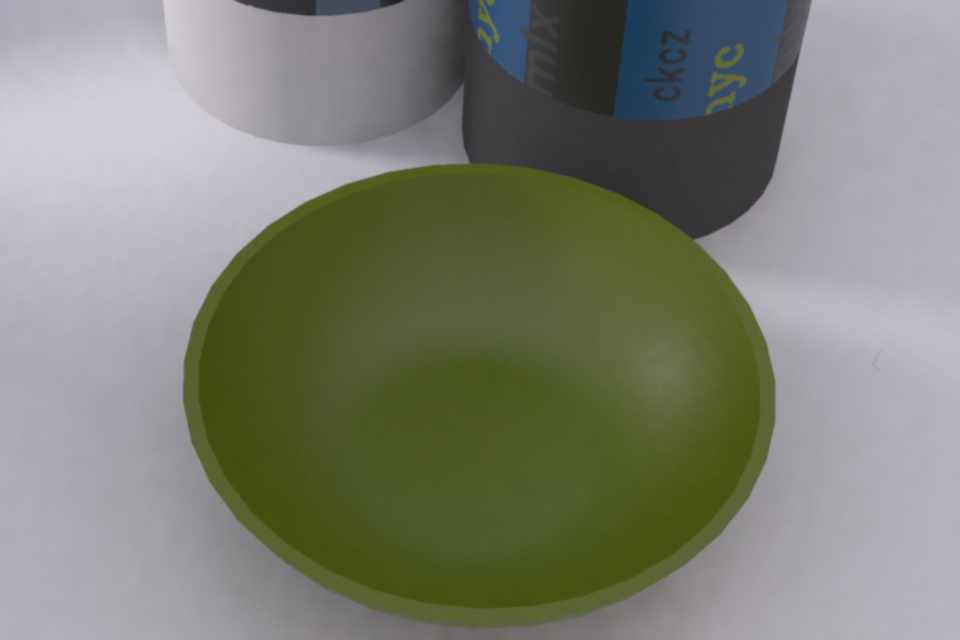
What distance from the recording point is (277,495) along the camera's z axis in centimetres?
39.1

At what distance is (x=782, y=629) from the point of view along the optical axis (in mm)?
391

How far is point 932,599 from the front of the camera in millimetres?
397

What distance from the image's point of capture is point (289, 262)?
0.416 m

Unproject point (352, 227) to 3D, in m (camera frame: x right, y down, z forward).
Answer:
(-0.027, -0.020, 0.424)

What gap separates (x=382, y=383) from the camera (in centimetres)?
42.2

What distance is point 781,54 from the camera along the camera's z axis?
0.430 m

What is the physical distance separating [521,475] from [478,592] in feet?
0.104

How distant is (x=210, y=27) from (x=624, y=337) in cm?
12.1

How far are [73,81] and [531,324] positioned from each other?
0.135m

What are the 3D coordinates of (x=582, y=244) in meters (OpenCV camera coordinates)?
(0.022, -0.016, 0.428)

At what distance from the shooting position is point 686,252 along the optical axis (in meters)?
0.415

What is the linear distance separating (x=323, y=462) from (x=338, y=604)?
0.032 metres

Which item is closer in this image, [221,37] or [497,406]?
[497,406]

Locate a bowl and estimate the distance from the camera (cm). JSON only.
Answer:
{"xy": [479, 394], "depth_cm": 42.2}

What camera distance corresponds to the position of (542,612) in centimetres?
35.5

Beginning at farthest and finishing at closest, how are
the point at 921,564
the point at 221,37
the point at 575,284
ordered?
the point at 221,37 > the point at 575,284 > the point at 921,564
